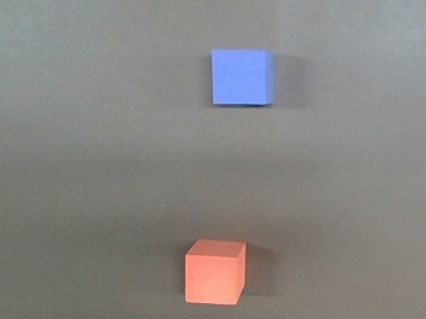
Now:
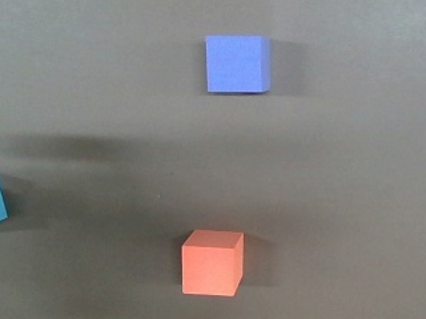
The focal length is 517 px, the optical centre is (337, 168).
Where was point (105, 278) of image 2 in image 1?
[109, 287]
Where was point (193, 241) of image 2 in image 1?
[197, 250]
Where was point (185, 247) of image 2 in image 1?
[189, 257]
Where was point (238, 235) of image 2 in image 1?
[241, 245]
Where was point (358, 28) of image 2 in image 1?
[360, 43]
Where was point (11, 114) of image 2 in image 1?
[20, 125]
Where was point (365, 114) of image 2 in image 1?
[366, 127]
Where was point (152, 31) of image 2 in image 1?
[159, 45]
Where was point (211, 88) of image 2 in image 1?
[216, 100]
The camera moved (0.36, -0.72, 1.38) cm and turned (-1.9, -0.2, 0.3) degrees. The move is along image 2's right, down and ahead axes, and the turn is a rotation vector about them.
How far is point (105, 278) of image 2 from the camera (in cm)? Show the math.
In image 1: (109, 287)
Lens distortion: small
With the camera's turn undone = (109, 287) rotated by (1.9, 0.2, -0.3) degrees = (113, 270)
Disparity in x = 113 - 105 = 8 px, too small to triangulate
Depth ≈ 67.8 cm
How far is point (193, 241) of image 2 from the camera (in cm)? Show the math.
In image 1: (197, 250)
Lens distortion: small
With the camera's turn undone = (197, 250) rotated by (1.9, 0.2, -0.3) degrees = (200, 233)
Disparity in y = 233 - 241 = -8 px, too small to triangulate
Depth ≈ 61.9 cm
